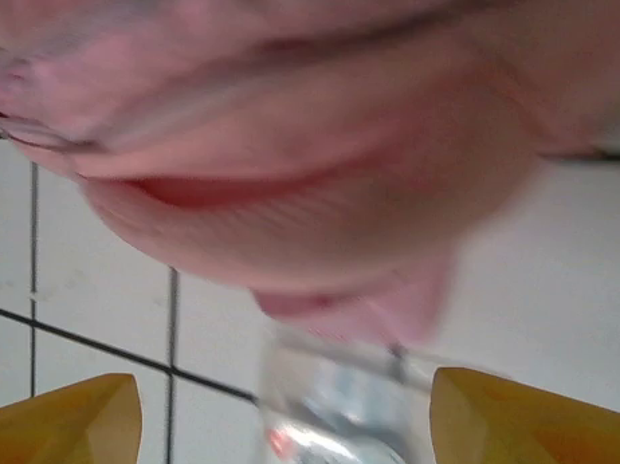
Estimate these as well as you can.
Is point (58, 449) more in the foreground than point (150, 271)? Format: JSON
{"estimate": true}
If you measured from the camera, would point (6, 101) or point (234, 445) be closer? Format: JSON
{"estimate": "point (6, 101)"}
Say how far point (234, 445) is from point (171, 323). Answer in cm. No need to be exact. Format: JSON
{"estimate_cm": 6}
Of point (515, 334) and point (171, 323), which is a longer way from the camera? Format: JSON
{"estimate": "point (171, 323)"}
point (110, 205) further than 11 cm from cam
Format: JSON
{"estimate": true}
